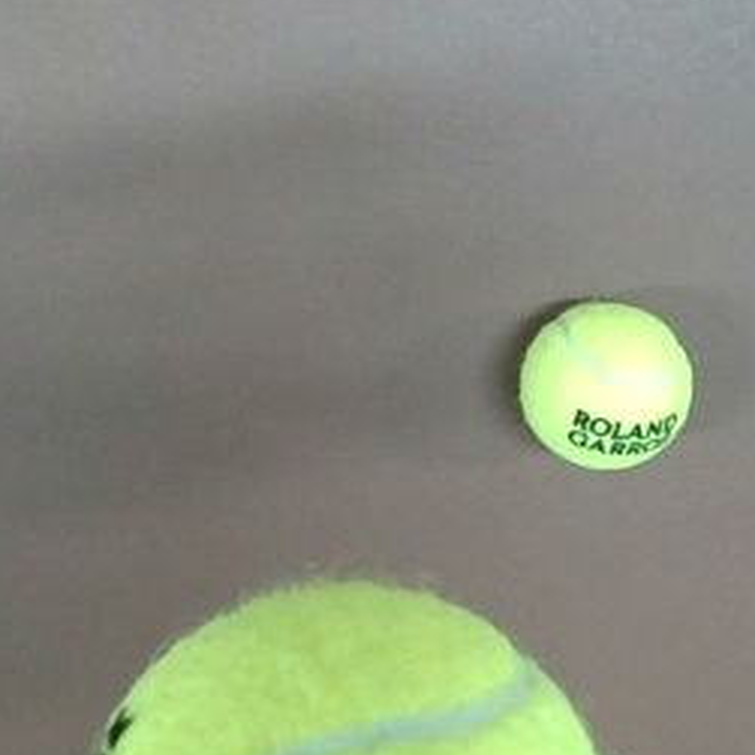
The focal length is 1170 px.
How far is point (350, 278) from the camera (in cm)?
48.9
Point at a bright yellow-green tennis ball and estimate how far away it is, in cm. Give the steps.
Pixel: (606, 371)
Edge pixels: (521, 385), (690, 385)
Apparent size = 690 - 521 = 169 px
Physical size ≈ 6.5 cm
Distance from the camera = focal length * physical size / apparent size = 1170 * 6.5 / 169 = 45.0 cm
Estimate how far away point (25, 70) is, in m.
0.47
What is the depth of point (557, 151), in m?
0.47
